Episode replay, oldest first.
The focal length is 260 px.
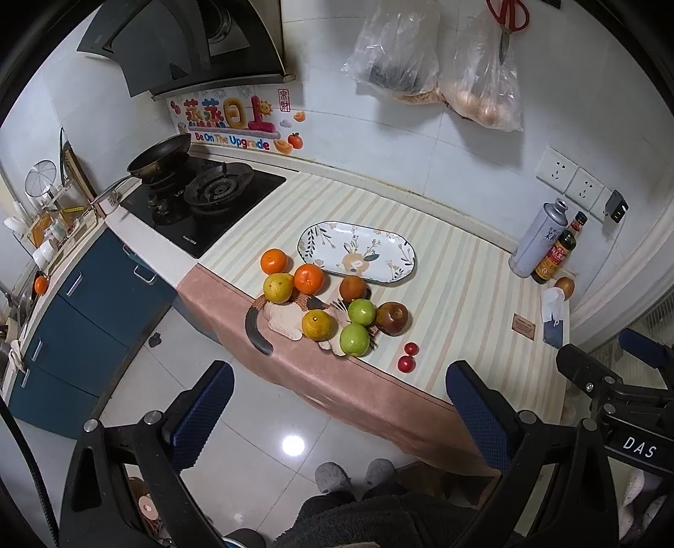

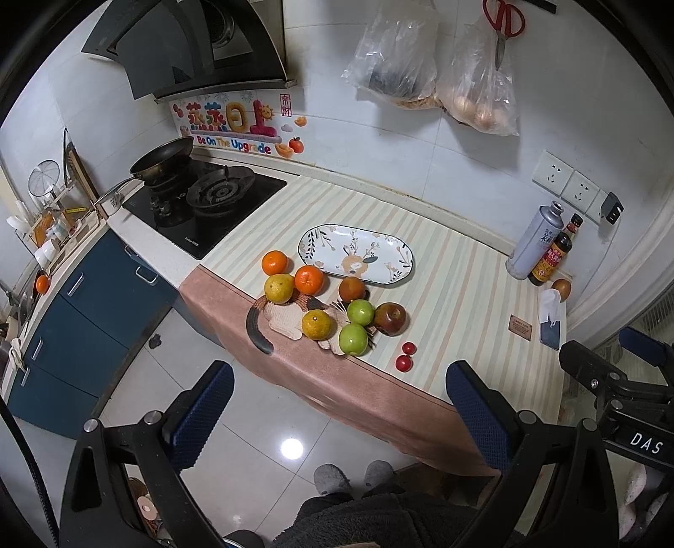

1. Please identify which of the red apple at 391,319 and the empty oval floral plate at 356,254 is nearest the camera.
red apple
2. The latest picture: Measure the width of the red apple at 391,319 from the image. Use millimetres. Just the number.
69
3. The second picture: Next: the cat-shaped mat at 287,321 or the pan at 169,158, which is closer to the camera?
cat-shaped mat
